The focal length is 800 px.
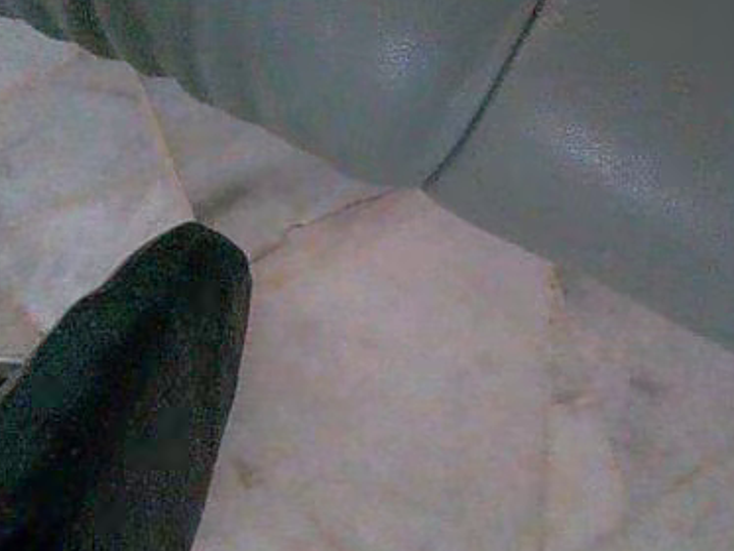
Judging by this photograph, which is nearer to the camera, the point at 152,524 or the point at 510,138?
the point at 152,524

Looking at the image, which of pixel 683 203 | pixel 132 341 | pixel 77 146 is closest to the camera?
pixel 132 341

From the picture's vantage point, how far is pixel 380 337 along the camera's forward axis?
0.659 m

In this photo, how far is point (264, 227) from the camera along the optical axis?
650 mm

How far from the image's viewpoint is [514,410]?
66.4 cm

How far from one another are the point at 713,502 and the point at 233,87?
1.995 ft

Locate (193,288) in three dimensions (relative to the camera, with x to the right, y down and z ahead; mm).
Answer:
(-18, 1, 87)

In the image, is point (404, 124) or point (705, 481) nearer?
point (404, 124)

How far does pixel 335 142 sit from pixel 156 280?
0.168 metres

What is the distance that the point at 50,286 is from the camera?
63.6 centimetres

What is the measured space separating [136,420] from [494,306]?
606mm

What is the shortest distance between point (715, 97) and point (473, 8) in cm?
7.3

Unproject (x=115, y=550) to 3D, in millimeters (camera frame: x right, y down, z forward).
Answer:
(-20, 22, 68)

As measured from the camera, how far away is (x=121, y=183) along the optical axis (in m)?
0.640

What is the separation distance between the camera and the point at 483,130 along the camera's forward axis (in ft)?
0.752

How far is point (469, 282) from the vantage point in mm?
662

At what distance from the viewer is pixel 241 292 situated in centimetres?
10.2

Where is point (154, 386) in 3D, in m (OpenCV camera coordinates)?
(-0.019, 0.010, 0.074)

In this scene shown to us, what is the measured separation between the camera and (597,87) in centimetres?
21.5

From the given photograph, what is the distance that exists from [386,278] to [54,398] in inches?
23.27

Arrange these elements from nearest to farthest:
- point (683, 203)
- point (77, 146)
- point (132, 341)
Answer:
point (132, 341)
point (683, 203)
point (77, 146)

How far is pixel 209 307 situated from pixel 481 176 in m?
0.166

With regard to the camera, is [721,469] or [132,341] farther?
[721,469]
